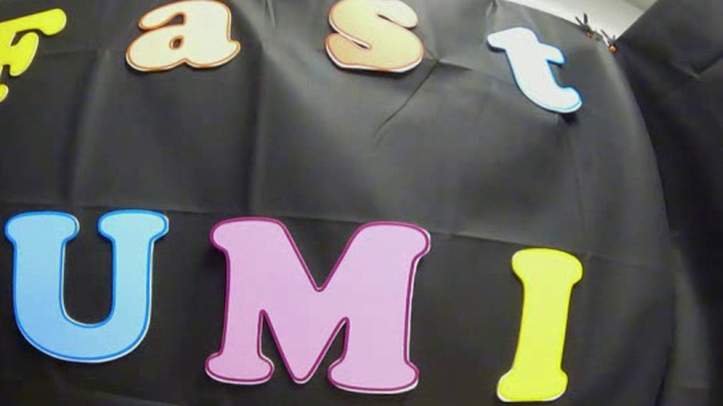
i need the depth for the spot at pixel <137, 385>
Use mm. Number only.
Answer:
636
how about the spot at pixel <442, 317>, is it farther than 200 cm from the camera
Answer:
No.
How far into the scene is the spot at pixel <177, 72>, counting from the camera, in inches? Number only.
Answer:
33.0
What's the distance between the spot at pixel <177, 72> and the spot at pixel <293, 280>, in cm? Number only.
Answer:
56.9
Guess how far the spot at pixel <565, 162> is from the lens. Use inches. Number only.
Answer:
35.9
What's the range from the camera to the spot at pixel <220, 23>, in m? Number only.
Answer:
0.892
